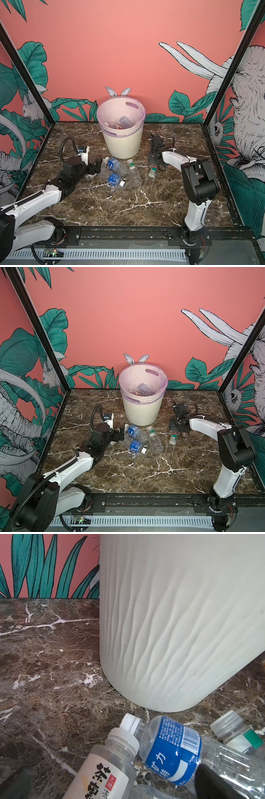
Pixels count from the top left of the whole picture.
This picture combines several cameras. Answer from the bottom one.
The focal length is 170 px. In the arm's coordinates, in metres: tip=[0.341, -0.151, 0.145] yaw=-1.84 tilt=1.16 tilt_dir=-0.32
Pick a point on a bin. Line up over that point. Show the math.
Bin: pixel (187, 611)
Going straight down, the gripper lands at: (99, 793)
Error right in the image ≈ 0.056 m
Error up in the image ≈ 0.102 m
Image right, in the arm's axes = (cos(yaw), sin(yaw)) = (cos(-1.84), sin(-1.84)) = (-0.266, -0.964)
Image up, in the arm's axes = (-sin(yaw), cos(yaw)) = (0.964, -0.266)
Move = error right × image right + error up × image up = 0.056 × (-0.266, -0.964) + 0.102 × (0.964, -0.266) = (0.083, -0.081) m
New position = tip + move = (0.341, -0.151) + (0.083, -0.081) = (0.424, -0.232) m
Length of the move = √(0.083² + (-0.081)²) = 0.116 m
Lined up already (within 0.02 m)? 0.116 ≥ 0.02, so no
